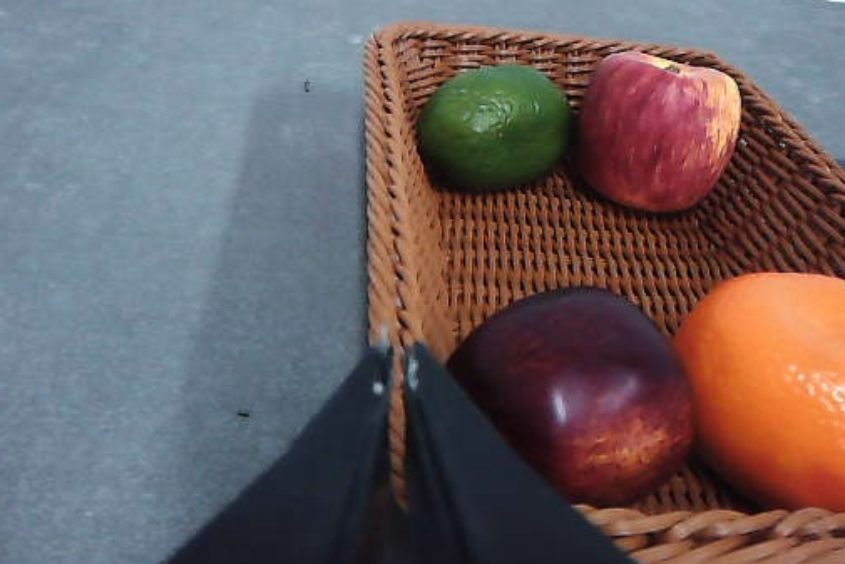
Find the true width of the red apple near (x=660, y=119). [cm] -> ~6.7 cm
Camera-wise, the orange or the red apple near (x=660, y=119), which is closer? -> the orange
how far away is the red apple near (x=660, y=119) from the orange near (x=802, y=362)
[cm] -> ~14.1 cm
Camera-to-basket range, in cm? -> ~32.4 cm
